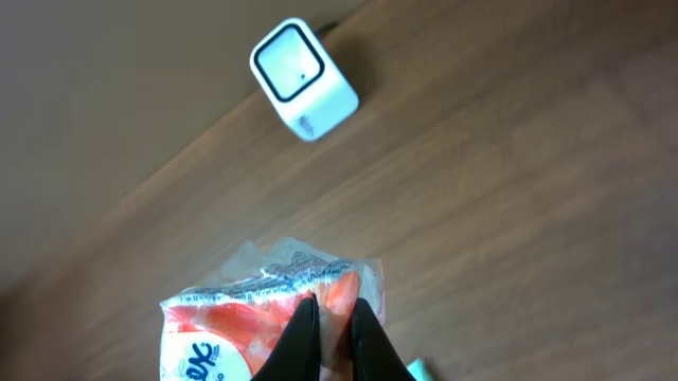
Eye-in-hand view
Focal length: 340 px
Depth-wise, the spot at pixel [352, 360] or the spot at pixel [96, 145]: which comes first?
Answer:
spot at pixel [352, 360]
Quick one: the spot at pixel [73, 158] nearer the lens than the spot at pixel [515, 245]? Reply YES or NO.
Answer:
NO
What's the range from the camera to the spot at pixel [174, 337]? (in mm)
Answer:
96
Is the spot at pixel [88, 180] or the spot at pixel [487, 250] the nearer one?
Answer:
spot at pixel [487, 250]
